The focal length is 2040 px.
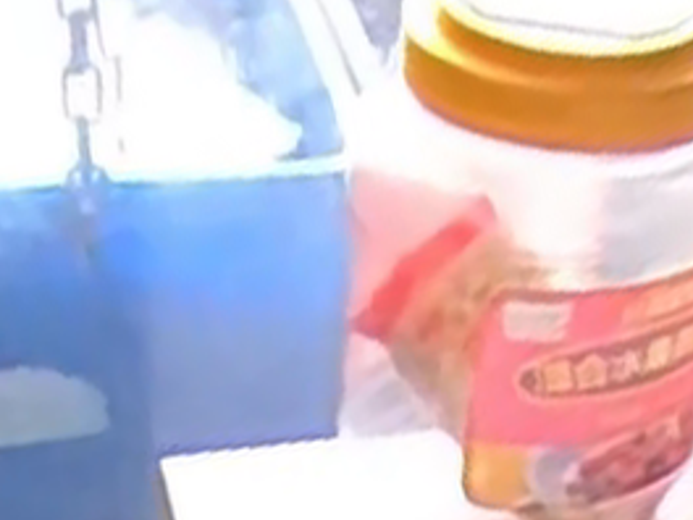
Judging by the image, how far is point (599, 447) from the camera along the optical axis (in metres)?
0.521

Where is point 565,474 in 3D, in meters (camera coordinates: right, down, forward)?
(0.056, 0.055, 0.523)

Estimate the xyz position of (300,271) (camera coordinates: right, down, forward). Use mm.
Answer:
(-21, 5, 940)

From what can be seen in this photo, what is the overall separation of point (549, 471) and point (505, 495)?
1.3 cm

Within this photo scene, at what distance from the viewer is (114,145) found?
3.445 feet

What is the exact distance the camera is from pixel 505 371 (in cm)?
50.0

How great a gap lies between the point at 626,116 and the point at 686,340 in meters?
0.070

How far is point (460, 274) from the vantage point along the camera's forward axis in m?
0.546

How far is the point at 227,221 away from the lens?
0.960 metres

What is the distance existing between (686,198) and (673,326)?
0.032m

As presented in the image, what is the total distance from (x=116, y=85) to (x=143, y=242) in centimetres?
8.0

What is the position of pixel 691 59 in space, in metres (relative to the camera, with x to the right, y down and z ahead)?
(0.081, -0.047, 0.476)

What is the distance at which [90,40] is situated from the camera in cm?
90.3

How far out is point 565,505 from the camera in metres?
0.529

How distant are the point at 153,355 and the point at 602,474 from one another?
0.447m

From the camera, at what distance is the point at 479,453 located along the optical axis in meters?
0.517

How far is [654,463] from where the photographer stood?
533 mm
